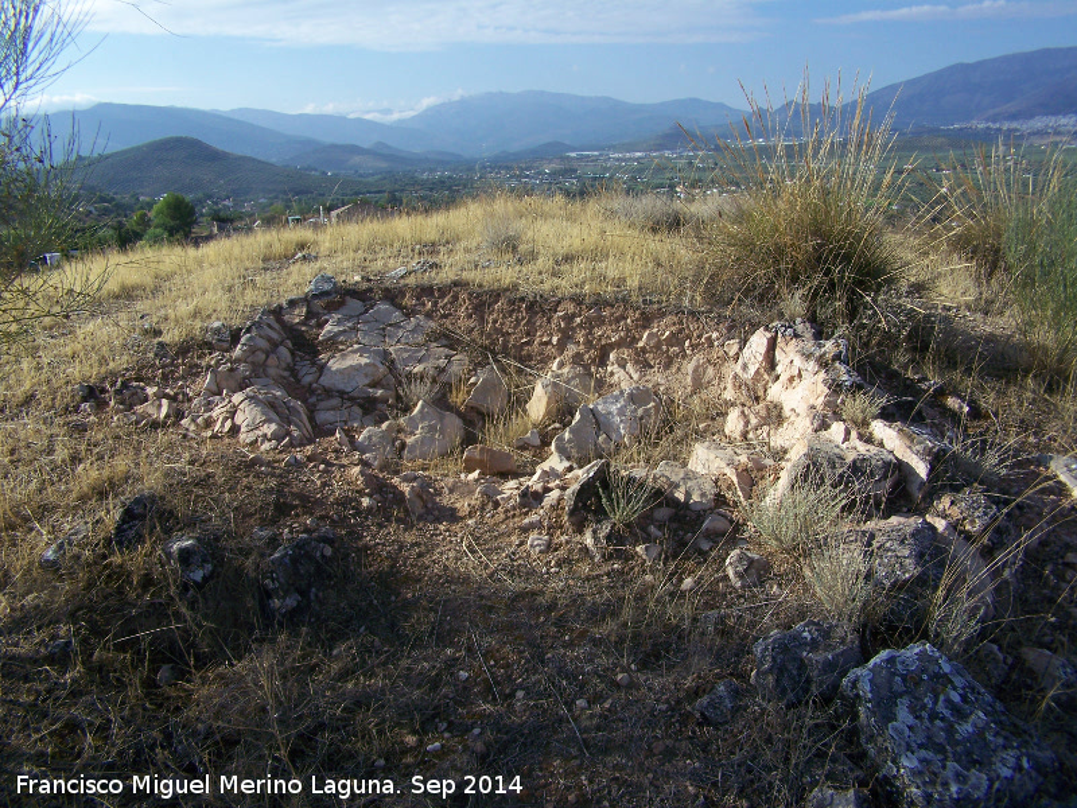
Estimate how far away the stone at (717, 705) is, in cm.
238.1
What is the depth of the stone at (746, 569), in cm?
306.1
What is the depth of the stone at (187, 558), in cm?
289.5
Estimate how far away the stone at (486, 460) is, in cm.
431.2
